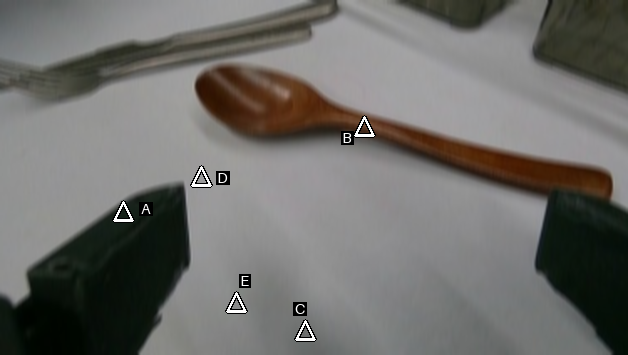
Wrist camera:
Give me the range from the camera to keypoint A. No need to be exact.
roughly 3 inches

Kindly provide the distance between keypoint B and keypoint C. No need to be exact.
roughly 3 inches

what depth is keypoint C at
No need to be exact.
roughly 5 inches

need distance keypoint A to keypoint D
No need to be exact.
roughly 4 inches

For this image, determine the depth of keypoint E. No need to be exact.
roughly 5 inches

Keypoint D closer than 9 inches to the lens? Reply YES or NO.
YES

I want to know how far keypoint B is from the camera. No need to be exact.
roughly 6 inches

